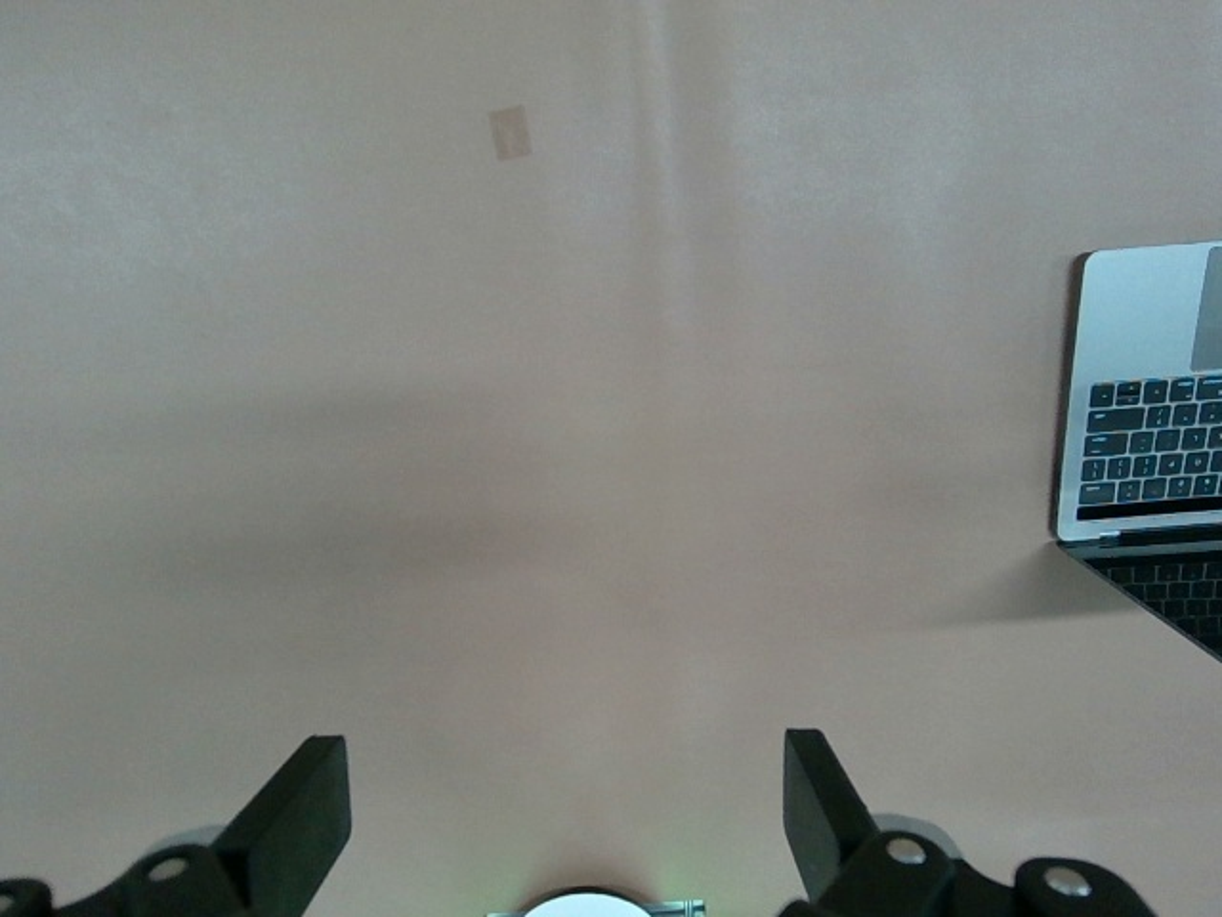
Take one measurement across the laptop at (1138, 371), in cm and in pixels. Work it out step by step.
Physical span ≈ 23.6 cm
Edge pixels: (1138, 249), (1138, 600)
Span in the image = 600 − 249 = 351 px
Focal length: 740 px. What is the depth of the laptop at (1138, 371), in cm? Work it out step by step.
Depth = focal length × physical span / span in the image = 740 × 23.6 / 351 = 49.8 cm
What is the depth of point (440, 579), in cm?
56.2
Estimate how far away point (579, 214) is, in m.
0.49
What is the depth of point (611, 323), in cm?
51.0
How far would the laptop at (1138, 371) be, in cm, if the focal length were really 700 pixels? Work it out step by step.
Depth = focal length × physical span / span in the image = 700 × 23.6 / 351 = 47.1 cm
